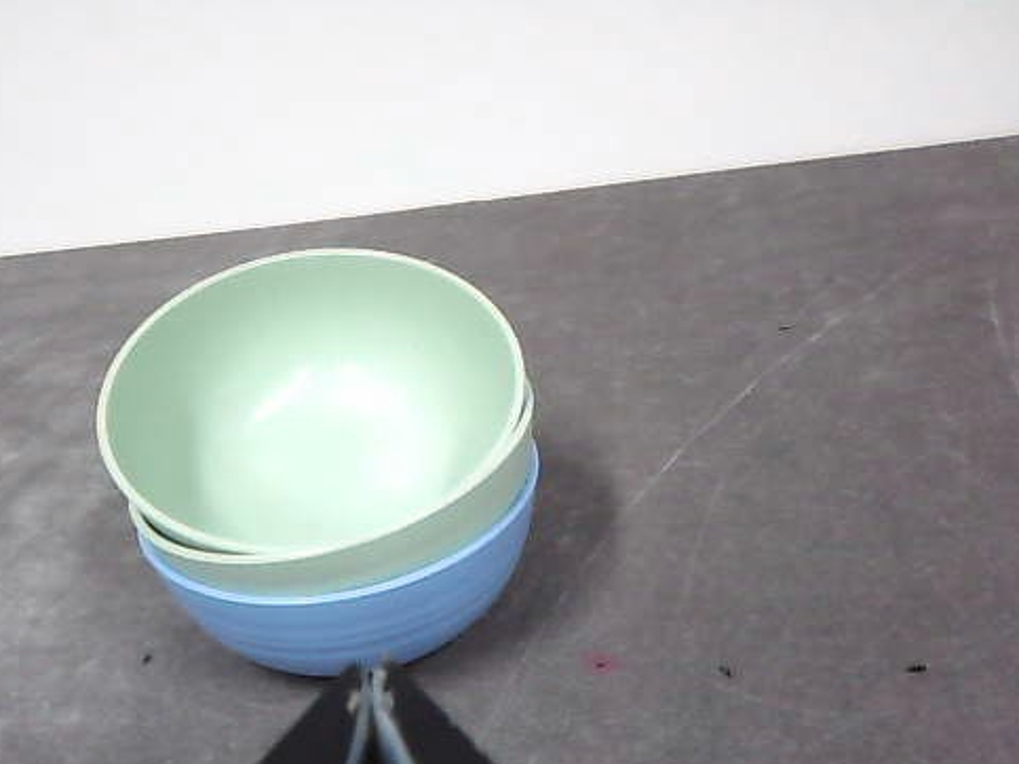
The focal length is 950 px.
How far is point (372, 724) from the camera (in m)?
0.111
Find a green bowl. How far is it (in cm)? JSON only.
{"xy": [311, 399], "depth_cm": 36.1}
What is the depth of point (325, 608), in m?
0.268
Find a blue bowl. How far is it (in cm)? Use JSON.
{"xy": [391, 621], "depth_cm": 27.7}
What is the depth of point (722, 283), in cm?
53.0
